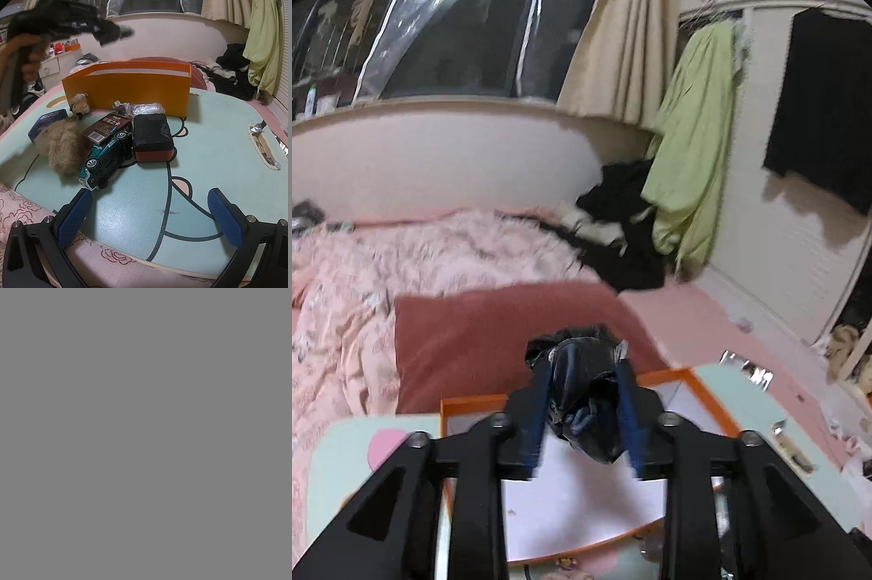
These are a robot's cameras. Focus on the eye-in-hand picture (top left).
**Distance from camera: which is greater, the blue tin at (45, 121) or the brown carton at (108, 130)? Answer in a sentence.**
The more distant is the blue tin.

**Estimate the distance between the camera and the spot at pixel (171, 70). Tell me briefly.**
Estimated at 269 mm.

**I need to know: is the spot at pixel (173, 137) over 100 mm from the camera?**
yes

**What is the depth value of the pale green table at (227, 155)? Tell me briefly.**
Approximately 147 mm.

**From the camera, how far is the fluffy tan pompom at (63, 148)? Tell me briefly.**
Depth: 117 mm.

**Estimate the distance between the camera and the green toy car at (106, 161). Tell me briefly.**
Approximately 119 mm.

